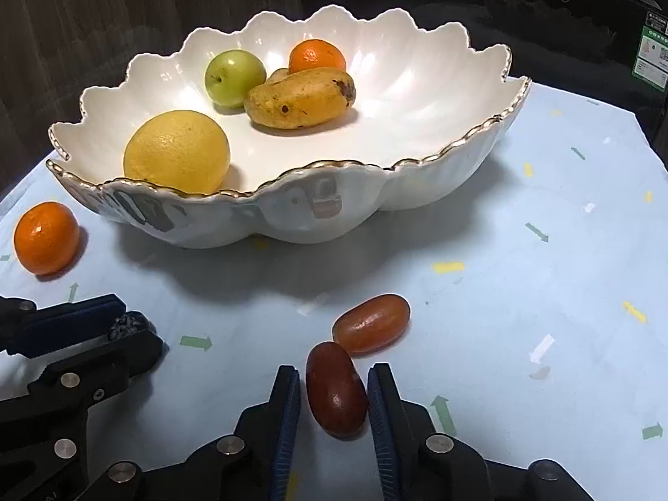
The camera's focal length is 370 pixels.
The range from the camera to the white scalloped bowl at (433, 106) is 0.22 meters.
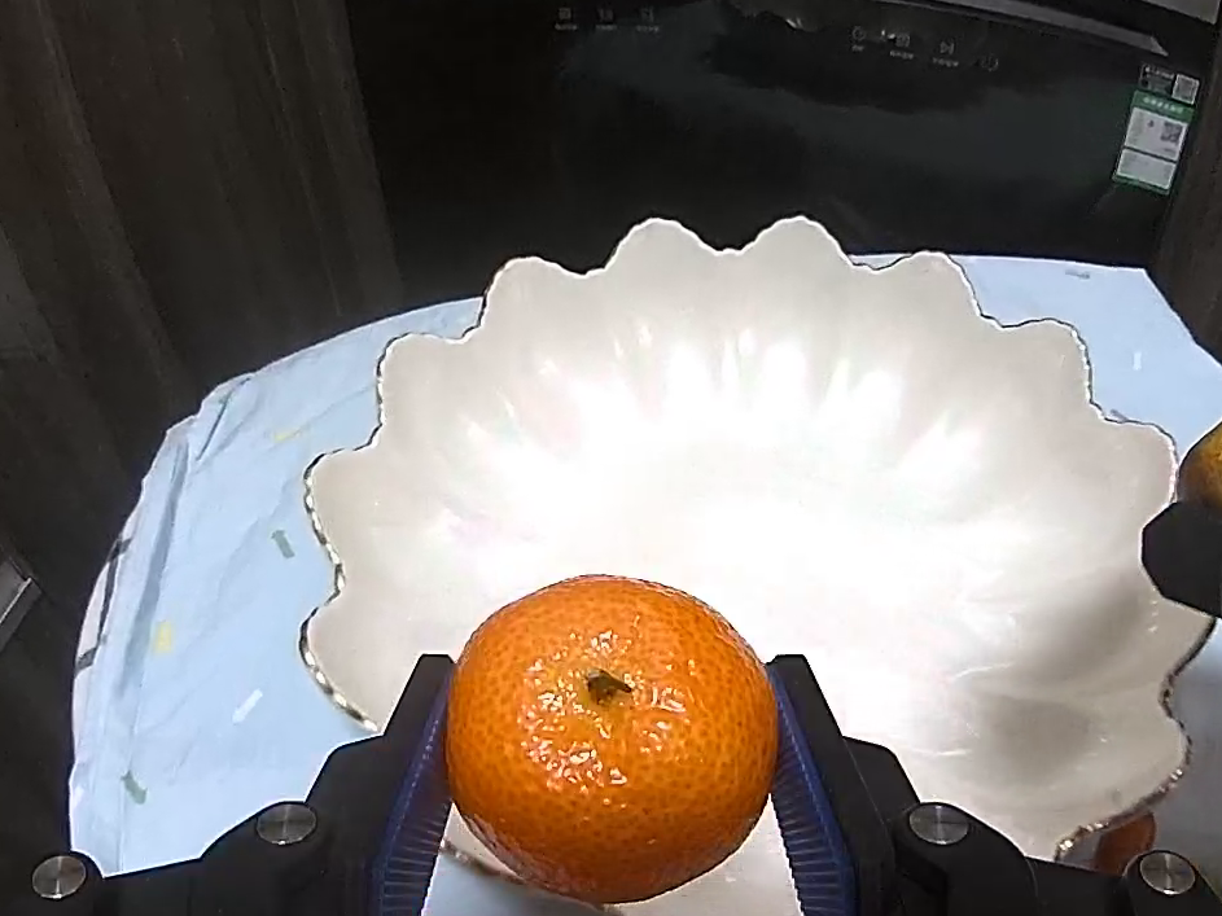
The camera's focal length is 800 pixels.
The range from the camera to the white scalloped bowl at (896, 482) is 0.30 meters.
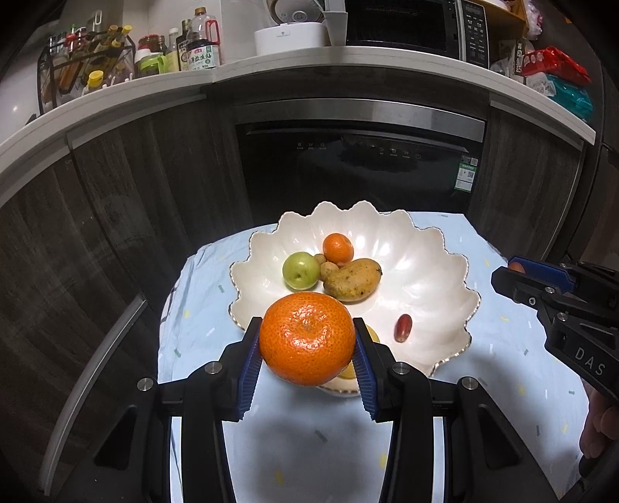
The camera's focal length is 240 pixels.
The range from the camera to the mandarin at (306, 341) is 0.09 meters.
